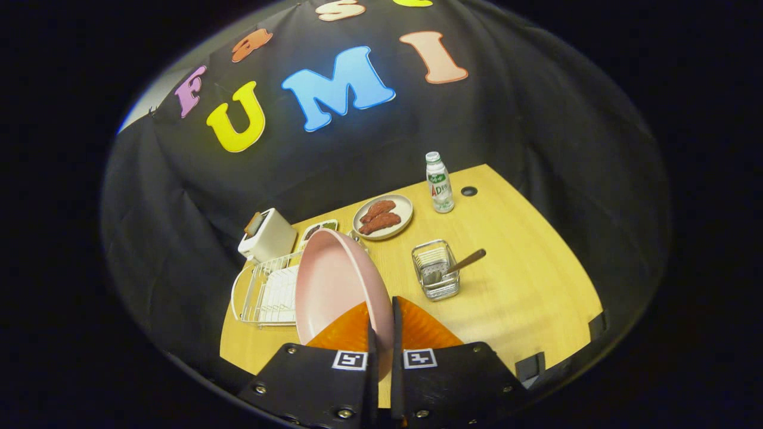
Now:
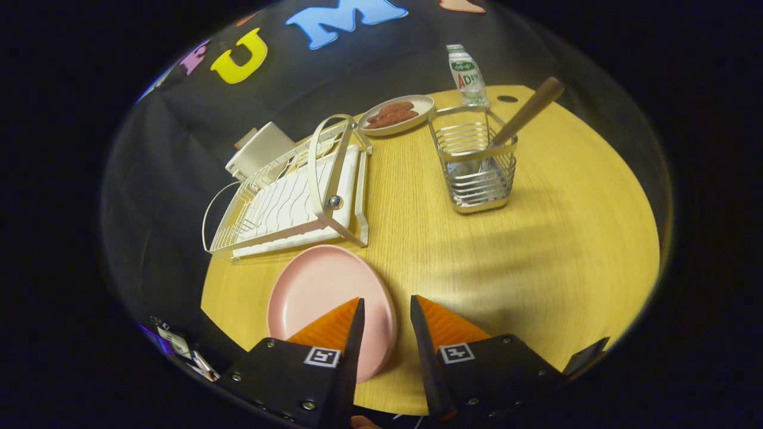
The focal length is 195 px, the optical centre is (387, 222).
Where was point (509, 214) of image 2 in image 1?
[460, 298]
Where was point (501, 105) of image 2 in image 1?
[463, 202]
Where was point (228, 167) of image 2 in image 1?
[242, 251]
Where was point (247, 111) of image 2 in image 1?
[246, 188]
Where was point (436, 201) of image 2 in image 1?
[415, 291]
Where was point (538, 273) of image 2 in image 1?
[476, 328]
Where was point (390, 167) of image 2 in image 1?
[384, 267]
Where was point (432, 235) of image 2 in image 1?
hidden
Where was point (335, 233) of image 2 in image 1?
hidden
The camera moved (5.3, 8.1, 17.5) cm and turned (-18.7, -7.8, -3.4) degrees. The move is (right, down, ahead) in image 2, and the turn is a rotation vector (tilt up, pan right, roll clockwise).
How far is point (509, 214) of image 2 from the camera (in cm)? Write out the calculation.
Match in image 1: (460, 298)
Lens distortion: too large to triangulate
Estimated depth ~ 18.2 cm
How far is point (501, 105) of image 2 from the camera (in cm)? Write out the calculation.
Match in image 1: (463, 202)
Lens distortion: too large to triangulate
Estimated depth ~ 32.8 cm
